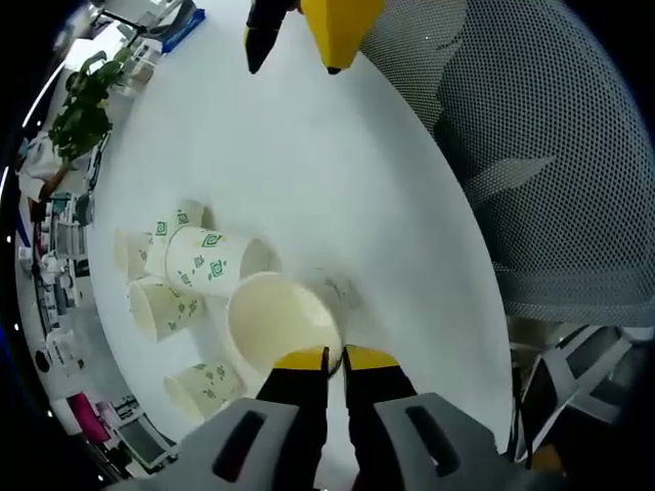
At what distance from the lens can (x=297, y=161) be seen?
7.42 inches

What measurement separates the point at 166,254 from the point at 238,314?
0.112 metres

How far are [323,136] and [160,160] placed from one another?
0.958 ft

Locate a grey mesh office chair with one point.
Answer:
(542,152)

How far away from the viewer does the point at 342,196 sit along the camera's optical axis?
0.587ft

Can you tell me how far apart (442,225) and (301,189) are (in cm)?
12.5

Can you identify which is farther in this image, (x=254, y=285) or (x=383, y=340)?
(x=383, y=340)

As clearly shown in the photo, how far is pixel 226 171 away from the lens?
211 mm

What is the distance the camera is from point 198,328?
236 mm

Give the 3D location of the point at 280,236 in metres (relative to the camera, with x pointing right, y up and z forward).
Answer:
(-0.047, 0.008, 0.195)

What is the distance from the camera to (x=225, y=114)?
0.212m

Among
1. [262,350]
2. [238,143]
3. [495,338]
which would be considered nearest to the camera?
[262,350]

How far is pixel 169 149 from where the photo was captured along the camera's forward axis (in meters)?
0.247

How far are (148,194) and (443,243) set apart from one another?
426 mm

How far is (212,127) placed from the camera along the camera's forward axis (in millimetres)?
218

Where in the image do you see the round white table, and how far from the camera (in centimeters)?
[338, 183], 17.9 centimeters

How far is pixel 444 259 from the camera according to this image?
0.159 metres

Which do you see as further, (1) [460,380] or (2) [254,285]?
(1) [460,380]

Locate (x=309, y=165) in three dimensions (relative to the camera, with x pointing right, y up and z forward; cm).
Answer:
(-2.0, 7.2, 18.5)
